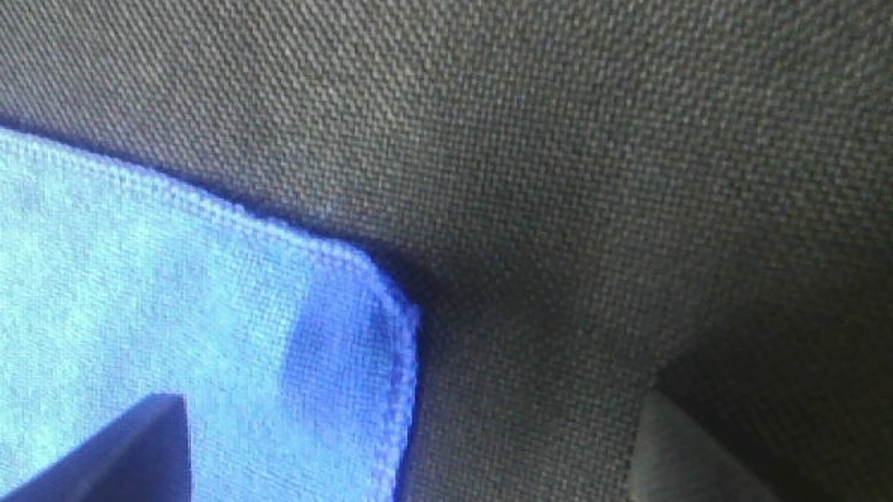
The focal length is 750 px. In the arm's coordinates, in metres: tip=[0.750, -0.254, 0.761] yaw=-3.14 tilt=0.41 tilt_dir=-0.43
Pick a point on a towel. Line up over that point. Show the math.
Towel: at (99, 284)
Where the gripper would land: (443, 411)
Error right in the image: about -0.077 m
Error up in the image: about 0.015 m
Image right, in the arm's axes = (cos(yaw), sin(yaw)) = (cos(-3.14), sin(-3.14)) = (-1.000, -0.002)
Image up, in the arm's axes = (-sin(yaw), cos(yaw)) = (0.002, -1.000)
Move = error right * image right + error up * image up = -0.077 * (-1.000, -0.002) + 0.015 * (0.002, -1.000) = (0.077, -0.015) m
Target = tip + move = (0.750, -0.254) + (0.077, -0.015) = (0.827, -0.269) m
Distance to move = sqrt(0.077^2 + (-0.015)^2) = 0.078 m
Lined up already (within 0.02 m)? 0.078 >= 0.02, so no
